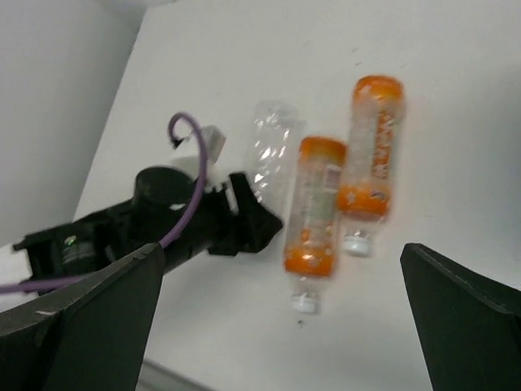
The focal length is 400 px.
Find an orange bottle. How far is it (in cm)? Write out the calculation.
Position in the image: (309, 253)
Opposite edges: (304, 311), (321, 137)
Span in pixels = sqrt((321 - 304)**2 + (311 - 137)**2) = 175 px
True span ~ 21.4 cm
Depth = focal length * true span / span in pixels = 400 * 21.4 / 175 = 48.9 cm
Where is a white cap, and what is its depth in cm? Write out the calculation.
Position in the image: (355, 244)
Opposite edges: (342, 245), (371, 245)
Span in pixels = 371 - 342 = 29 px
True span ~ 3.4 cm
Depth = focal length * true span / span in pixels = 400 * 3.4 / 29 = 46.9 cm
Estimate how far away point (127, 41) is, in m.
1.031
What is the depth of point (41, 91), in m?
0.866
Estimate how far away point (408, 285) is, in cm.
14.2
